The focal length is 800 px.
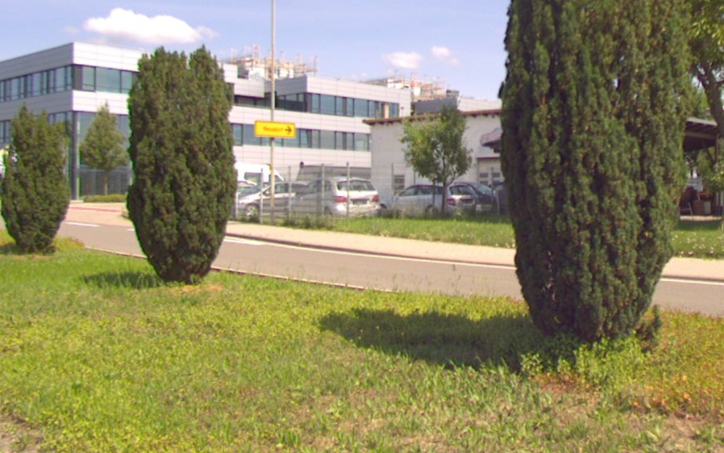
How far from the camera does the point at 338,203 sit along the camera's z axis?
82.2 feet

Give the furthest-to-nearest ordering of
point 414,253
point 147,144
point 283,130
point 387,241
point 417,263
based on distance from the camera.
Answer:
point 283,130, point 387,241, point 414,253, point 417,263, point 147,144

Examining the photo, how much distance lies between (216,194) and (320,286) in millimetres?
1951

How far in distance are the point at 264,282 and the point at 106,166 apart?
5334 cm

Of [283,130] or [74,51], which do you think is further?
[74,51]

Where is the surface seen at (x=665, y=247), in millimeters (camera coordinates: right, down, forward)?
(2176, 156, 5560)

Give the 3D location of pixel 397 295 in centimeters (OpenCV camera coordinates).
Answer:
(51, 87, 1075)

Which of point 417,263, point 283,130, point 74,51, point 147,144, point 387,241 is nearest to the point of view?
point 147,144

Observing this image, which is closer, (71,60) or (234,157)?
(234,157)

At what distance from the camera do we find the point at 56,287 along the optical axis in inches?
502

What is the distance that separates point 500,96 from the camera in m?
6.25

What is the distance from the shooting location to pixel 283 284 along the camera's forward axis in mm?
11802

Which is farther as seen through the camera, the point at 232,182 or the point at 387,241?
the point at 387,241

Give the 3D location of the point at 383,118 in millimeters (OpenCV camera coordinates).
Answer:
(1613, -7577, 58038)

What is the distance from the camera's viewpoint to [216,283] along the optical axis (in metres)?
12.4

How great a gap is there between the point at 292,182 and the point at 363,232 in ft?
16.2

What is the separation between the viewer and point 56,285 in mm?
12914

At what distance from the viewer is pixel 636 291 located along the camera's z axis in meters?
5.56

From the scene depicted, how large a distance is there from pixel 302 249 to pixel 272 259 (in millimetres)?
2229

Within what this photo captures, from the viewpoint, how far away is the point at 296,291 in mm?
11165

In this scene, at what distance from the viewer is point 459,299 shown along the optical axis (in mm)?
10846

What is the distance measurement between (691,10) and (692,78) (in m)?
0.53

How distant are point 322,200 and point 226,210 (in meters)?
13.5
